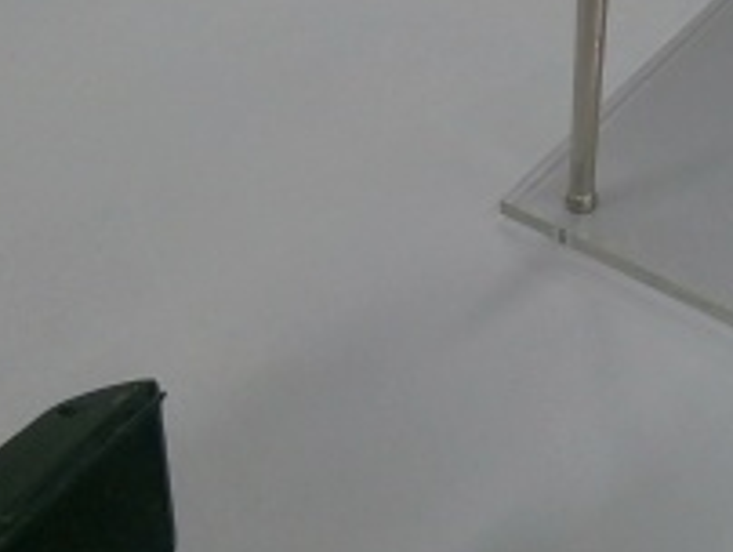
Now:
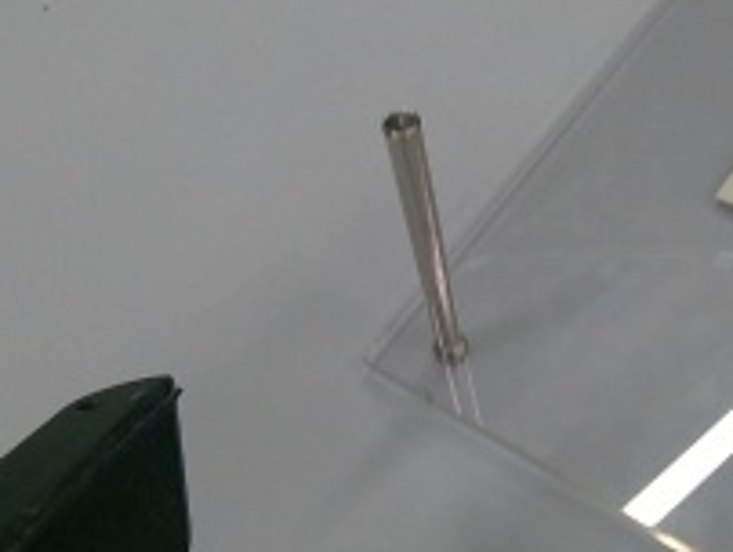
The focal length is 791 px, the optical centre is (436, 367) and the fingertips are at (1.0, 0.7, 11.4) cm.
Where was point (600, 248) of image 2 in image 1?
[721, 130]
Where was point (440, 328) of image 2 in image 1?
[575, 180]
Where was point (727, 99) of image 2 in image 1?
out of view
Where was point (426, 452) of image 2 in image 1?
[559, 280]
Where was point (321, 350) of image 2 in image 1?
[459, 197]
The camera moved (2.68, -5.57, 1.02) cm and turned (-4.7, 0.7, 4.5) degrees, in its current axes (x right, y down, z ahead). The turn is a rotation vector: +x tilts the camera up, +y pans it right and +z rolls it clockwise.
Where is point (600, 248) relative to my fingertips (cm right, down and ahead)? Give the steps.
In image 1: (721, 130)
Lens distortion: small
Corrected for the turn = (721, 130) rotated by (4.7, -0.7, -4.5) degrees = (696, 36)
Disparity in y = 36 − 248 = -212 px
Pixels from centre = 36 − 367 = -331 px
Depth = (focal length × move down − pixels from centre × move ahead) / disparity = (791 × (-5.57) − (-331) × 1.02) / (-212) = (-4405.87 − (-337.62)) / (-212) = -4068.25 / (-212) = 19.2 cm
Right of the camera = (x − centre x) × depth / focal length = (600 − 436) × 19.2 / 791 = 4.0 cm
Down from the camera = (y − centre y) × depth / focal length = (248 − 367) × 19.2 / 791 = -2.9 cm
From the fingertips = (right, down, depth) − fingertips = (4.0, -2.9, 19.2) − (1.0, 0.7, 11.4) = (3.0, -3.6, 7.8) cm
Would the fingertips close on that exact spot? no
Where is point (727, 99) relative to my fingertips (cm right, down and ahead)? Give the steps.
In image 1: out of view, so can't triangulate
Depth by eye ≈ 21.0 cm
Right of the camera = (x − centre x) × depth / focal length = (727 − 436) × 21.0 / 791 = 7.7 cm
Down from the camera = (y − centre y) × depth / focal length = (99 − 367) × 21.0 / 791 = -7.1 cm
From the fingertips = (right, down, depth) − fingertips = (7.7, -7.1, 21.0) − (1.0, 0.7, 11.4) = (6.7, -7.8, 9.6) cm
Would the fingertips close on that exact spot? no
